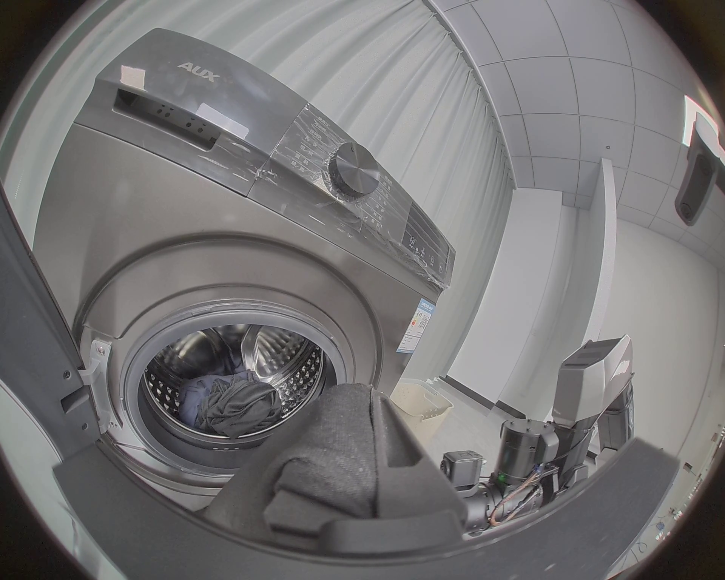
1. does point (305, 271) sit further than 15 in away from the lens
Nope
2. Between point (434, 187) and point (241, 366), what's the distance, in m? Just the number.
1.260
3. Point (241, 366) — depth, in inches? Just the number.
18.1
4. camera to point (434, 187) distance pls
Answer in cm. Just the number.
104.6
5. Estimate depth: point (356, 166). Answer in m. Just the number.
0.184
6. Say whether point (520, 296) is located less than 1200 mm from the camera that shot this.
Nope
